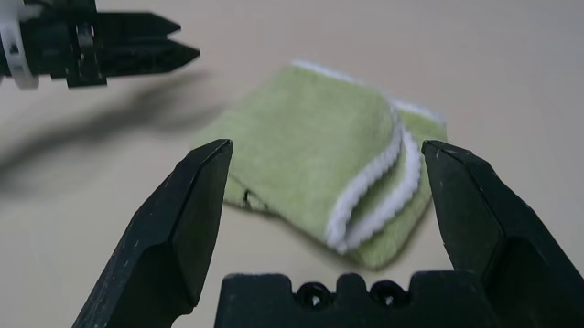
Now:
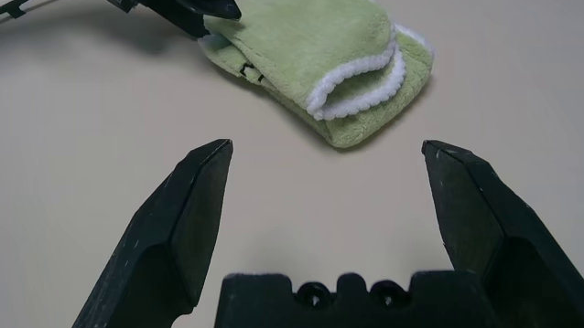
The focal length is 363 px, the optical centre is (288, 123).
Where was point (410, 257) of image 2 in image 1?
out of view
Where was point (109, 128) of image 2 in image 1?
hidden
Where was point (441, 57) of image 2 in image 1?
[451, 118]
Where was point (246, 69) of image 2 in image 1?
[249, 198]
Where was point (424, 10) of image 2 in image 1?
[416, 68]
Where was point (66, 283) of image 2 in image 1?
out of view
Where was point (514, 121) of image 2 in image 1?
[555, 176]
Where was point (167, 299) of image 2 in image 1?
on the gripper
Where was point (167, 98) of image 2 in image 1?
hidden
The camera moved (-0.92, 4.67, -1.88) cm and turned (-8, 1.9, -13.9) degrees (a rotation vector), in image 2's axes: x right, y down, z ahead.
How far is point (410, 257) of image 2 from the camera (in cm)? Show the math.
In image 1: out of view, so can't triangulate
Estimated depth ≈ 19.2 cm
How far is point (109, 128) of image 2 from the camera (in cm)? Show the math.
In image 1: hidden, so can't triangulate
Estimated depth ≈ 22.6 cm
